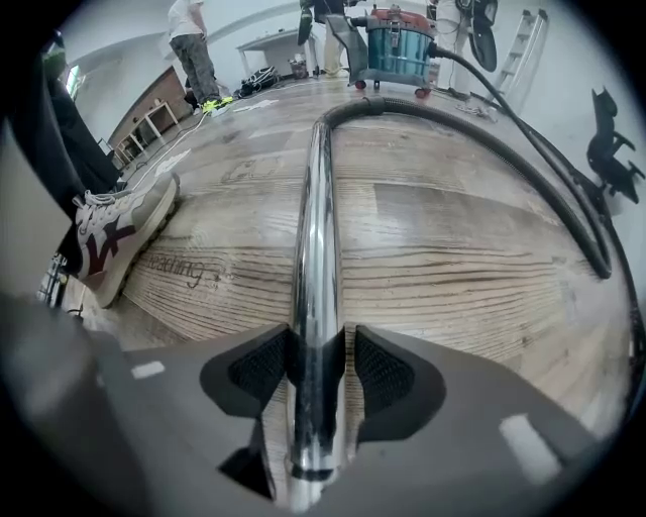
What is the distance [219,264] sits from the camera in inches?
5.45

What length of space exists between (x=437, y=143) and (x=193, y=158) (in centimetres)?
60.3

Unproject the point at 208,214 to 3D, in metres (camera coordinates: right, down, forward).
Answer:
(-0.156, -0.053, 0.178)

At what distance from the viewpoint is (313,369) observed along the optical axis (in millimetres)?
81

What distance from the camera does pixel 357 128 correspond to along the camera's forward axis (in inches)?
10.04

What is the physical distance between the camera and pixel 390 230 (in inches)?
5.33

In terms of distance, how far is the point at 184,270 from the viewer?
0.141 meters

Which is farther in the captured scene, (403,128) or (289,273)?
(403,128)

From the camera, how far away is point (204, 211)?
183 mm

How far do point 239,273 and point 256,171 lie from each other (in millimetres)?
167

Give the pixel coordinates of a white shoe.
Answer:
[121,233]

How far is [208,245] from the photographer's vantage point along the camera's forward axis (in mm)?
152

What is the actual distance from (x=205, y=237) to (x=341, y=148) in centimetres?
23.3

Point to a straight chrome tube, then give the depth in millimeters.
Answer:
(315, 233), 117 millimeters

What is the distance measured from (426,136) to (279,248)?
1.167 feet

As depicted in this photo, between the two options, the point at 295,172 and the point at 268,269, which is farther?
the point at 295,172

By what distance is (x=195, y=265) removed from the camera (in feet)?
0.466

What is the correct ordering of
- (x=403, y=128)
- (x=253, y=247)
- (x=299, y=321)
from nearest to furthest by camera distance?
(x=299, y=321), (x=253, y=247), (x=403, y=128)

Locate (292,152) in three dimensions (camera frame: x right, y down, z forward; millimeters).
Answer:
(-50, -166, 224)
